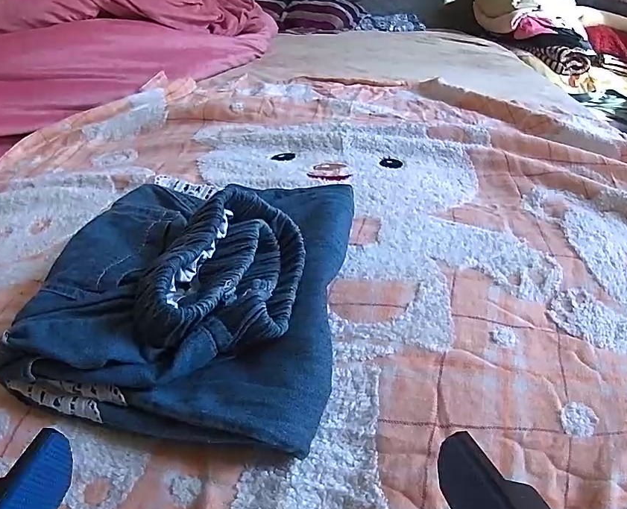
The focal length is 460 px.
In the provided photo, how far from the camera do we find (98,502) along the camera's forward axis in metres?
0.181

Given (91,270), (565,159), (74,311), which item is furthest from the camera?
(565,159)

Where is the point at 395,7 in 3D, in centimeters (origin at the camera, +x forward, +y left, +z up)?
(187.1, -40.5, 114.3)

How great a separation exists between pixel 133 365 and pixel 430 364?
0.512 feet

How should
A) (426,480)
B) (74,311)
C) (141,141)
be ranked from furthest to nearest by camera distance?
(141,141), (74,311), (426,480)

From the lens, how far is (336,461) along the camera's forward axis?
199mm

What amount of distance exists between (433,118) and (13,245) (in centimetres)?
56.7

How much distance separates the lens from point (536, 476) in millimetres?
180

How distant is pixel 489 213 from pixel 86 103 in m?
0.692

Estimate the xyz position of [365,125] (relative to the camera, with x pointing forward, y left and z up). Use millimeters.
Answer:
(564, -68, 164)

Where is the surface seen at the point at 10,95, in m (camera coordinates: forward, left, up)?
(0.611, 0.491, 0.287)

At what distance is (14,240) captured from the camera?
1.269 feet

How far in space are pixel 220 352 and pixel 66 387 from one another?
8.5 cm

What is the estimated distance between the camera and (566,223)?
35.9cm

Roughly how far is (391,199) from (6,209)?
0.407m

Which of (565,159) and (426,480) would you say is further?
(565,159)

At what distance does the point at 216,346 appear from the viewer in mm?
215

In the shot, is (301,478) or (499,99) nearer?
(301,478)

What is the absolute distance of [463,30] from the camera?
1881 mm

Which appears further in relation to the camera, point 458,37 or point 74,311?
point 458,37

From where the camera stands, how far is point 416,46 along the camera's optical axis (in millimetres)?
1292

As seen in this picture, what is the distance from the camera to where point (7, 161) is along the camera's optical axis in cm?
58.9

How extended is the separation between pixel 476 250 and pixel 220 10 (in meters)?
1.043
